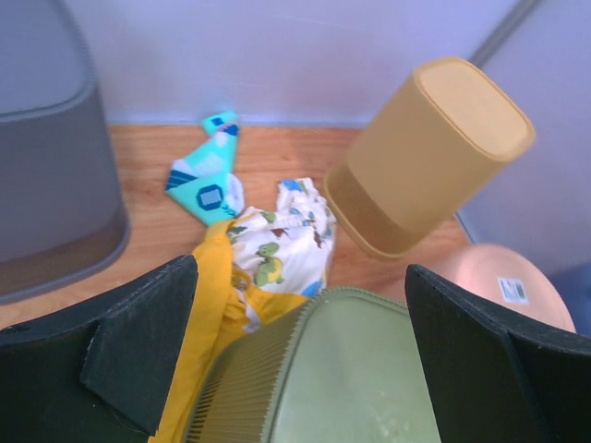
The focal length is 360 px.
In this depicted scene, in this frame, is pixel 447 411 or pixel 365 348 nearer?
pixel 447 411

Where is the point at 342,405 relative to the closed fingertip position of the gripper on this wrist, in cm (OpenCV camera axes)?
(3.1, 11.4, 11.3)

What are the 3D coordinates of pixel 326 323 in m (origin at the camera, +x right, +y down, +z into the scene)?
(0.020, 0.080, 0.290)

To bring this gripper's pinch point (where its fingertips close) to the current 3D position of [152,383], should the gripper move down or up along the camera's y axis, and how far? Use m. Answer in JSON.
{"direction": "down", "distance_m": 0.030}

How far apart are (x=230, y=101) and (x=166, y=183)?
22.8 centimetres

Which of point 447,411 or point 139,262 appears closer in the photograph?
point 447,411

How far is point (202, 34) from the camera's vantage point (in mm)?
587

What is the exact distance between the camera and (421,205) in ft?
1.971

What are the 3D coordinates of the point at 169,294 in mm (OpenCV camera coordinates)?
(-44, 24, 121)

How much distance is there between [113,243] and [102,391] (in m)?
0.493

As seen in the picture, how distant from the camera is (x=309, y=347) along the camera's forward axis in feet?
0.903

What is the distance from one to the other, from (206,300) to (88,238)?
6.72 inches

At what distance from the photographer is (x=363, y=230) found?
2.313 ft

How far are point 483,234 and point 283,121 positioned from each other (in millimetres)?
576

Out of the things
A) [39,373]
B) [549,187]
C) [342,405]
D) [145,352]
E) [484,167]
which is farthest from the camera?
[549,187]

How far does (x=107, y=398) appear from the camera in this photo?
83 mm

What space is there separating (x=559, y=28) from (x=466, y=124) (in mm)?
415

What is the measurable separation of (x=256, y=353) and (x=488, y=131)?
1.499ft

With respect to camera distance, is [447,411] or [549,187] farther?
[549,187]

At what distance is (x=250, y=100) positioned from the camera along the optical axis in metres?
0.751

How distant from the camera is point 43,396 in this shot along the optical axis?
0.064 metres

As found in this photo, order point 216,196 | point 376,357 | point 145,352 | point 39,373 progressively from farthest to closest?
point 216,196, point 376,357, point 145,352, point 39,373

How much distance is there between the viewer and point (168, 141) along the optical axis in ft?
2.241

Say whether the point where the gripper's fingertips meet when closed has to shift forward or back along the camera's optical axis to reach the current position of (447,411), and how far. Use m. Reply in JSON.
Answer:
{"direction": "back", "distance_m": 0.043}

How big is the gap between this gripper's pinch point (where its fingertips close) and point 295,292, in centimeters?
39.6

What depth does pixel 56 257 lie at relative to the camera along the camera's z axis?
17.50 inches

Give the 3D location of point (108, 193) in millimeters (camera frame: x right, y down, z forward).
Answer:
(-234, -38, 435)
